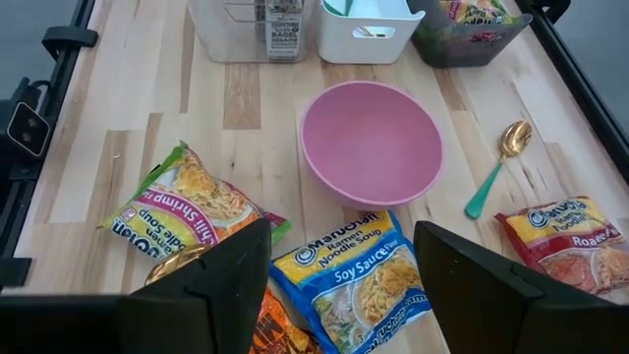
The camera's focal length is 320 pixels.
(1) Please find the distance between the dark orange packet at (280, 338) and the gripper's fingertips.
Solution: ~21 cm
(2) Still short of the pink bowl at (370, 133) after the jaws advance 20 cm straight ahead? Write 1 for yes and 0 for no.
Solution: 1
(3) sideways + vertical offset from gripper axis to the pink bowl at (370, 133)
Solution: right by 6 cm and down by 3 cm
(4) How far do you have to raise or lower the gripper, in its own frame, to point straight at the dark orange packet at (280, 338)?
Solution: down by 17 cm
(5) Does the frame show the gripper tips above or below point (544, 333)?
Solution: above
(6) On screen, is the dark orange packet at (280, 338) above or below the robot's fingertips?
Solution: below
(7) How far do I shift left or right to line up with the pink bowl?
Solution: right by 6 cm
